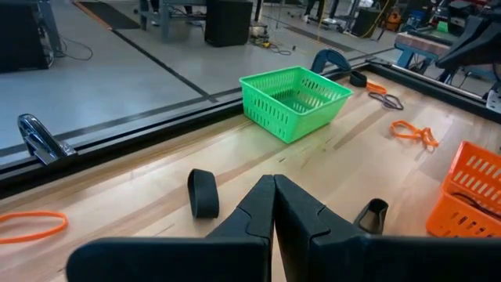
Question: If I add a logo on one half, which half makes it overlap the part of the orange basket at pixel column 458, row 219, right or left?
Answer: right

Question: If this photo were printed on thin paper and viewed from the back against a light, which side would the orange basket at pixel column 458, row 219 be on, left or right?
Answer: left

